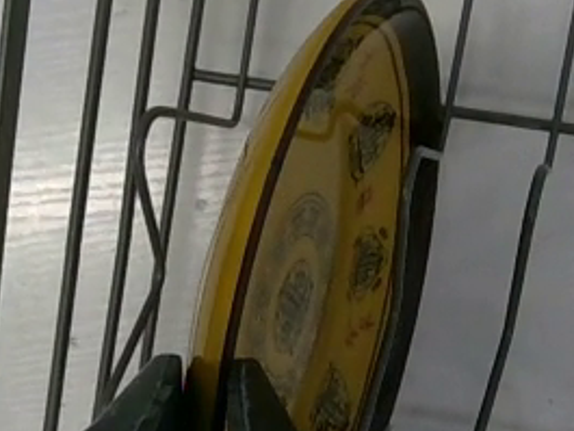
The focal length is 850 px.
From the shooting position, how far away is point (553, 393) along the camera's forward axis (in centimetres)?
26.9

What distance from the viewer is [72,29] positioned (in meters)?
0.270

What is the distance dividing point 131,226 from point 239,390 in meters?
0.158

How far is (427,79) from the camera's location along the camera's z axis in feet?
0.760

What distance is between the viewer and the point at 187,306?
0.273 metres

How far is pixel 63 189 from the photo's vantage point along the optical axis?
274mm

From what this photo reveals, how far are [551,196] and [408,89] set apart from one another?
74 millimetres

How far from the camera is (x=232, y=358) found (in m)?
0.134

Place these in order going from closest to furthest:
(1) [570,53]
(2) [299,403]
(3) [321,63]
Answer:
1. (3) [321,63]
2. (2) [299,403]
3. (1) [570,53]

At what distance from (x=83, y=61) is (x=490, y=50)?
0.126 meters

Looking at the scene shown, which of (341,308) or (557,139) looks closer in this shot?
(341,308)

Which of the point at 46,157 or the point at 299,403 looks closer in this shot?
the point at 299,403

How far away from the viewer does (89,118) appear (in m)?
0.271

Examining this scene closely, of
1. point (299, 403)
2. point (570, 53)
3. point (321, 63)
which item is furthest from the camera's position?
point (570, 53)

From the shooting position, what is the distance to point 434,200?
0.855ft

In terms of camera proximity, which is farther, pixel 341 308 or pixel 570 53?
pixel 570 53

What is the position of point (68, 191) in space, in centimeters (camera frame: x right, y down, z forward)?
(-7.1, -0.8, 27.4)

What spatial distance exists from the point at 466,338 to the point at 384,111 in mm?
96

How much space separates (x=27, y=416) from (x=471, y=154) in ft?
0.553

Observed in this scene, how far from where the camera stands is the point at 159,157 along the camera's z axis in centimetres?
27.1

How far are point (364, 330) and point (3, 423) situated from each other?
0.138m

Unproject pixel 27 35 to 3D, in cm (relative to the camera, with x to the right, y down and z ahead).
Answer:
(-8.3, -5.7, 27.1)

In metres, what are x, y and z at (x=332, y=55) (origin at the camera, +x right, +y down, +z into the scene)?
(0.008, -0.030, 0.166)
